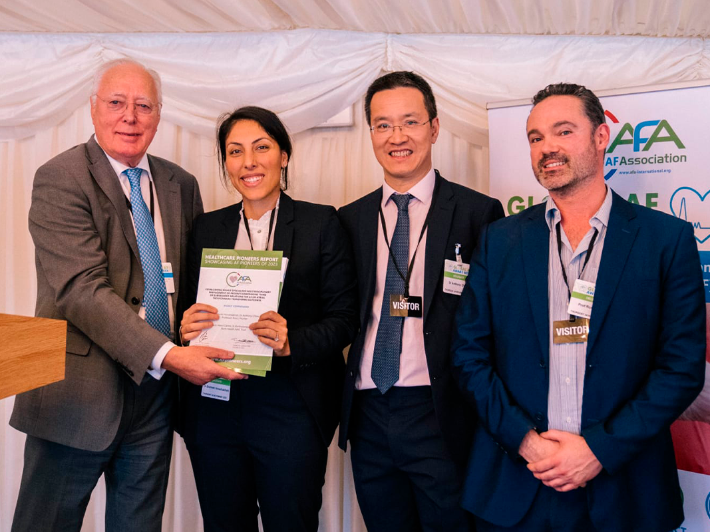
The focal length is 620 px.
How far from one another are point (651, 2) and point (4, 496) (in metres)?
4.32

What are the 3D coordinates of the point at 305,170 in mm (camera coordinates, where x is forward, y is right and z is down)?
(3512, -278, -539)

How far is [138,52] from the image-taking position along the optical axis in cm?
347

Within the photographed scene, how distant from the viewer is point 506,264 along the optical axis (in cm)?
207

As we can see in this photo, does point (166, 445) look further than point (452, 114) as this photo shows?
No

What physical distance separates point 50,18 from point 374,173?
1.91m

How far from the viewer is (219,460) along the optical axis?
231cm

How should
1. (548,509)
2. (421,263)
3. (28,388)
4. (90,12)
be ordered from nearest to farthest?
(28,388) < (548,509) < (421,263) < (90,12)

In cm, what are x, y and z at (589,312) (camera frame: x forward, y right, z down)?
(191, 73, 15)

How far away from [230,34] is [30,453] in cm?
232

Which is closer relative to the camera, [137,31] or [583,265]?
[583,265]

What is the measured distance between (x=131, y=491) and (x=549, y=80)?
2.72m

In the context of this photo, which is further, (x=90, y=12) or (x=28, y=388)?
(x=90, y=12)

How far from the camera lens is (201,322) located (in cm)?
221

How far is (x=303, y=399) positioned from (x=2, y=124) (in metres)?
2.59

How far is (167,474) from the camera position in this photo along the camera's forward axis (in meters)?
2.55

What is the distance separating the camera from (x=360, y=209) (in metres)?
2.54

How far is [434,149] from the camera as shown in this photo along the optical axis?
11.1ft

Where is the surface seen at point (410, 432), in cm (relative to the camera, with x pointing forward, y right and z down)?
(223, 20, 60)

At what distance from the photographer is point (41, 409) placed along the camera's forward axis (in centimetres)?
224

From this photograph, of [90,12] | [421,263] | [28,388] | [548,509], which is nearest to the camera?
[28,388]

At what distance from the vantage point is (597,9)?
284 cm

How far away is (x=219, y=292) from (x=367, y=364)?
0.61 metres
